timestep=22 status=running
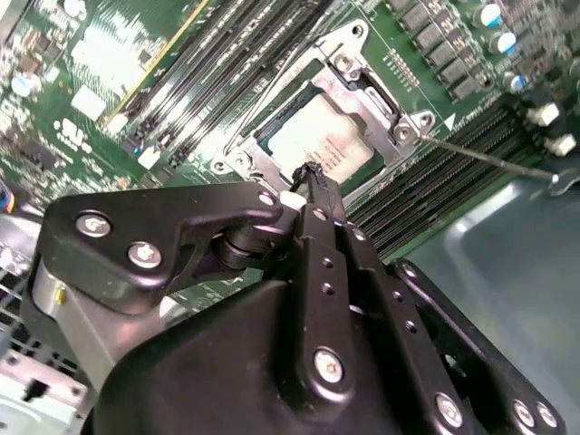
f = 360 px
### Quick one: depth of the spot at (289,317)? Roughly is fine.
About 0.08 meters.

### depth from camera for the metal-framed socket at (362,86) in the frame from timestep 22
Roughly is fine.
About 0.17 meters.

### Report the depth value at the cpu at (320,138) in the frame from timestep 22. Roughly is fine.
About 0.18 meters.

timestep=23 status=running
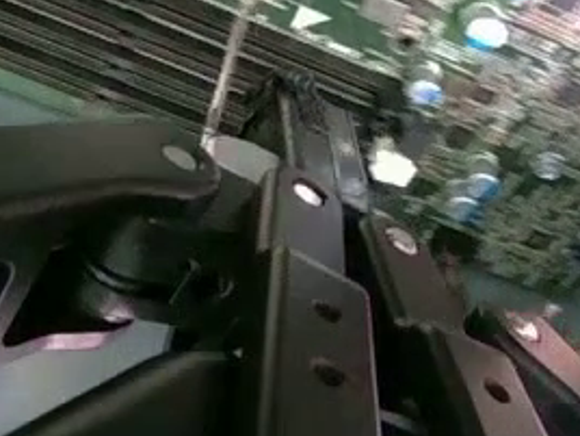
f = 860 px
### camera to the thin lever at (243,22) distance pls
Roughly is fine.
About 0.21 meters.

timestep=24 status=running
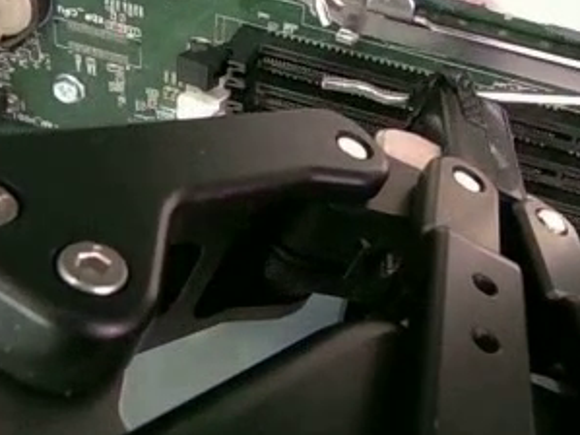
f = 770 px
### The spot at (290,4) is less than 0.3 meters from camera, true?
Yep.

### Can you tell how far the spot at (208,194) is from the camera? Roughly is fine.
About 0.09 meters.

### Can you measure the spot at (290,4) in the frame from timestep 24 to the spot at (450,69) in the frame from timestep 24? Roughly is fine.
About 0.04 meters.

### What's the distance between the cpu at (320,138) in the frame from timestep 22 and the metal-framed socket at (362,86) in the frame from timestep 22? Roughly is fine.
About 0.03 meters.

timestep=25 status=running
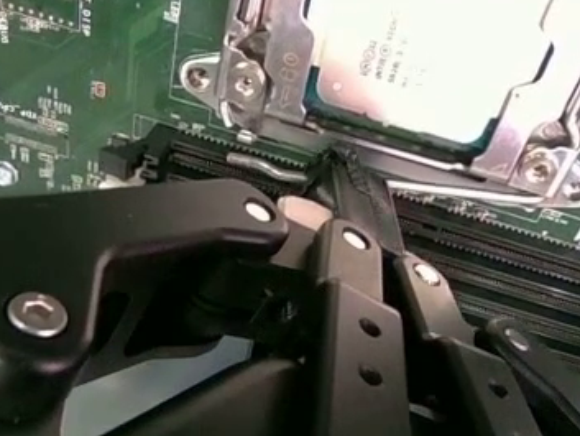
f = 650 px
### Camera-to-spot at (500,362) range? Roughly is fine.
About 0.10 meters.

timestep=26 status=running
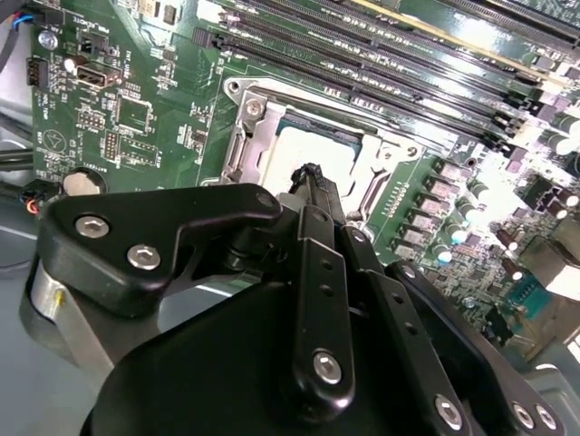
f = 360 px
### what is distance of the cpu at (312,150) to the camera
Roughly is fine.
About 0.18 meters.

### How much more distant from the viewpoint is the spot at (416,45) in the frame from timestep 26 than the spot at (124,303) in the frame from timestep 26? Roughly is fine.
About 0.09 meters.

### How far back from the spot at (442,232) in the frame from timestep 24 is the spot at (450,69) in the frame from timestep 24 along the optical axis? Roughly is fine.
About 0.06 meters.

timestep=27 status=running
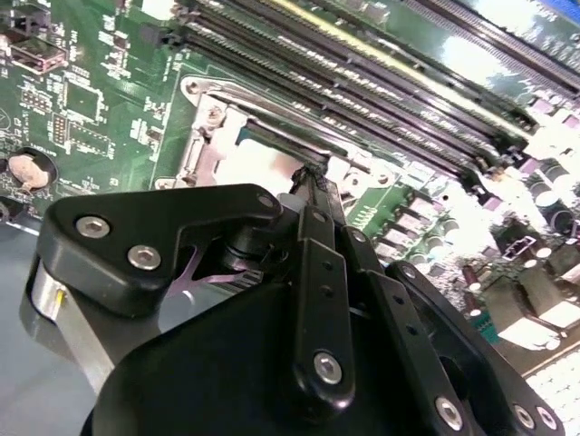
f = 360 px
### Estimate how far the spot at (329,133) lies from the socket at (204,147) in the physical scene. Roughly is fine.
About 0.06 meters.

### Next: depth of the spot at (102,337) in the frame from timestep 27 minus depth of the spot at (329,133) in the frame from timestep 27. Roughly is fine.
About -0.09 meters.

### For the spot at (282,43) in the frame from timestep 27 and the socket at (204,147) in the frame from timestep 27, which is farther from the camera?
The socket at (204,147) in the frame from timestep 27.

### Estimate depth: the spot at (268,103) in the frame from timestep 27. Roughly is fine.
About 0.15 meters.

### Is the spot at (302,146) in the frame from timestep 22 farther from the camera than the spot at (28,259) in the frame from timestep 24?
Yep.

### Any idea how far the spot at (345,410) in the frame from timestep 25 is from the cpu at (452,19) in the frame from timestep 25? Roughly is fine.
About 0.09 meters.

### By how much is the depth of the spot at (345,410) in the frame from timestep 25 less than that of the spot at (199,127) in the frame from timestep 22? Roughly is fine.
0.10 meters.

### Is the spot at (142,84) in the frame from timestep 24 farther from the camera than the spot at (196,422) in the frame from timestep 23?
Yep.

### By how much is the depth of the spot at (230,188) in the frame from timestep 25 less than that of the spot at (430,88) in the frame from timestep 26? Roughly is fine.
0.05 meters.

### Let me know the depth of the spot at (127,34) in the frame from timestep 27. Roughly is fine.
About 0.15 meters.

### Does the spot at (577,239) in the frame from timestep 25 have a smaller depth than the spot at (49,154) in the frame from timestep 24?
Nope.

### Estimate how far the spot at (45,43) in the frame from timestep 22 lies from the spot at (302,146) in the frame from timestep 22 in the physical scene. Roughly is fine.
About 0.13 meters.

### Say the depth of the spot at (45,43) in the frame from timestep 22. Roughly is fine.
About 0.16 meters.

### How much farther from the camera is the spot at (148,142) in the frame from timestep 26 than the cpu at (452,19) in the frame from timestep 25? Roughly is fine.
0.06 meters.

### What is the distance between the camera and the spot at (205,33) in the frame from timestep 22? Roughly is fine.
About 0.16 meters.

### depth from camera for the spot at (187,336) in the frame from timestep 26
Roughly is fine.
About 0.07 meters.

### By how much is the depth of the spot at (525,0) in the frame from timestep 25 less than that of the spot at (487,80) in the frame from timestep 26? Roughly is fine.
0.04 meters.

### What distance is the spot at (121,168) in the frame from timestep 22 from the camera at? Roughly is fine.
About 0.19 meters.

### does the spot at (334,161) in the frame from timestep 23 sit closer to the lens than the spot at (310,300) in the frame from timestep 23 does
Nope.

